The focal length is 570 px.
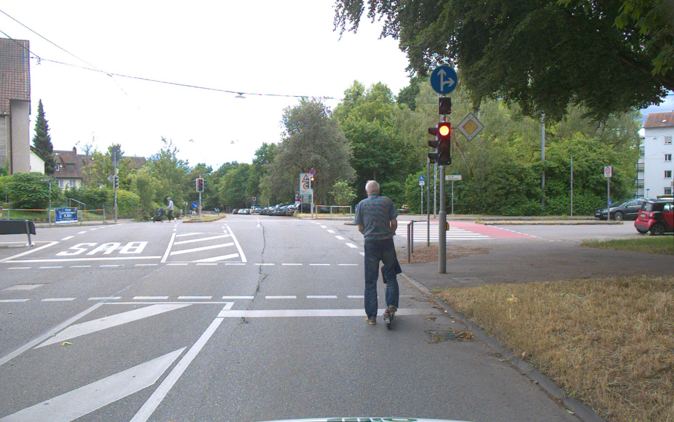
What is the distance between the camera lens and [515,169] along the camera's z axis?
139 feet

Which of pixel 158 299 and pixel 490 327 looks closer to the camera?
pixel 490 327

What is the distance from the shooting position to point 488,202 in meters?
42.8

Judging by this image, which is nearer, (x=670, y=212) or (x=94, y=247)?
(x=94, y=247)

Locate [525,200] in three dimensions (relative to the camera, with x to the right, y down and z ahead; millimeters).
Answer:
(13748, -528, 42667)

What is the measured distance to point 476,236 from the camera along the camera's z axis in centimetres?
2458

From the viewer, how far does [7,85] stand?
44270 mm

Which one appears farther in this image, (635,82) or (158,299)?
(635,82)

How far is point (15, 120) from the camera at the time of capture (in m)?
44.1

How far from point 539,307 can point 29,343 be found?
5.86 m

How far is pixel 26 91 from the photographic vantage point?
44.4 meters

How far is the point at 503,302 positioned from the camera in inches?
286

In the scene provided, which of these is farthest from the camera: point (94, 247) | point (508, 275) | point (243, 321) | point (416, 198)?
point (416, 198)

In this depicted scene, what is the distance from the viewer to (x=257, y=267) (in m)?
13.4

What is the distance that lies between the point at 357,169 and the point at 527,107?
41.4m

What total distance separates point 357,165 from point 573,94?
44.7 meters

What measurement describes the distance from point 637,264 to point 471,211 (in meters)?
32.3

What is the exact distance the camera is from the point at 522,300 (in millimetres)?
7368

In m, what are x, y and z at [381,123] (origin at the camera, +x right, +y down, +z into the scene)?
(4.85, -9.93, 70.48)

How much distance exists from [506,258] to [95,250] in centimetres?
1248

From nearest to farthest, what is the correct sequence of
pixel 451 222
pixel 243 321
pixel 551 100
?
pixel 243 321 < pixel 551 100 < pixel 451 222

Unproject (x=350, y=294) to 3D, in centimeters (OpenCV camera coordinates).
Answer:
(14, 142, 973)

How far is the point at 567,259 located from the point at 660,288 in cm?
627
